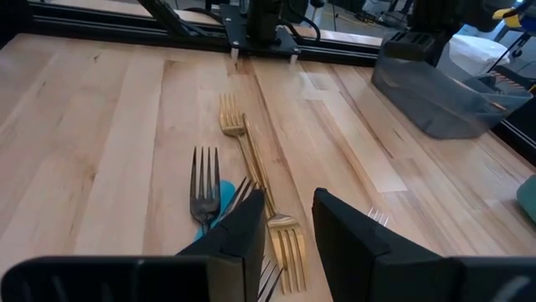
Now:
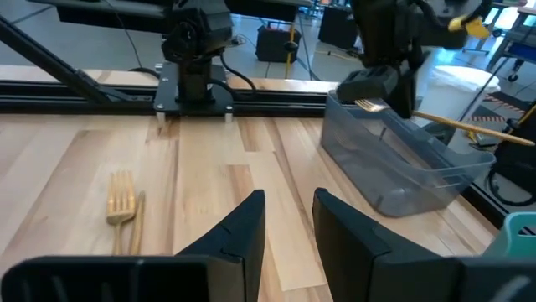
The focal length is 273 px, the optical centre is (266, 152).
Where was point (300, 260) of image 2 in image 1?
[385, 172]
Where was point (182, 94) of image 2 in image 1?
[252, 33]
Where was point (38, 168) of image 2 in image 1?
[146, 88]
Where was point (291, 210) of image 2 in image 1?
[368, 137]
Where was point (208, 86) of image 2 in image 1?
[277, 28]
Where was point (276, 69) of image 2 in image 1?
hidden
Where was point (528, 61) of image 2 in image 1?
[533, 36]
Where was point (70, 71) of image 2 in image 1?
[158, 2]
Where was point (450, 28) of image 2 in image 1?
moved
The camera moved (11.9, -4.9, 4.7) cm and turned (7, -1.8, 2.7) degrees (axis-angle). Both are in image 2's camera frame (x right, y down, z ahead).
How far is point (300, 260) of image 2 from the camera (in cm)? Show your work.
Same point in image 1: (385, 172)
Lens distortion: small
Without the rotation = (385, 172) rotated by (-7, 1.8, -2.7) degrees = (399, 200)
Shift in x = 399 − 300 = 99 px
Pixels from centre = 399 − 266 = 133 px
Depth = (focal length × move right − pixels from centre × move ahead) ÷ shift = (273 × 11.9 − 133 × 4.7) ÷ 99 = (3248.7 − 625.1) ÷ 99 = 2623.6 ÷ 99 = 26.5 cm
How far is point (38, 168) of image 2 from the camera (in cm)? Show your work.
Same point in image 1: (146, 88)
Lens distortion: small
Without the rotation = (146, 88) rotated by (-7, 1.8, -2.7) degrees = (156, 128)
Shift in x = 156 − 38 = 118 px
Pixels from centre = 156 − 266 = -110 px
Depth = (focal length × move right − pixels from centre × move ahead) ÷ shift = (273 × 11.9 − (-110) × 4.7) ÷ 118 = (3248.7 − (-517)) ÷ 118 = 3765.7 ÷ 118 = 31.9 cm
